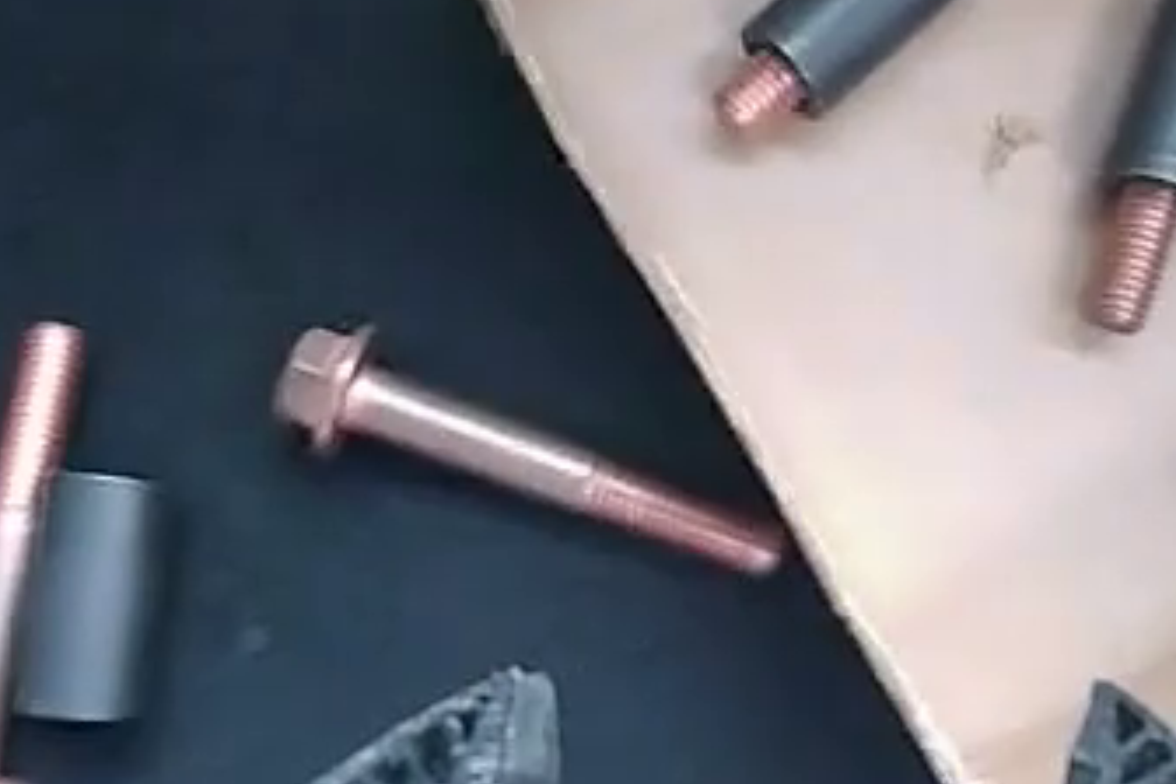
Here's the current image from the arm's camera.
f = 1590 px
The dark sleeve near (89,600) has a width of 1.6 cm.
The length of the dark sleeve near (89,600) is about 3.5 cm.
The cardboard box near (922,586) is at a depth of 23.0 cm.
The bare copper bolt near (530,449) is at a depth of 22.7 cm.
Straight-line distance, the dark sleeve near (89,600) to the cardboard box near (922,586): 11.7 cm.
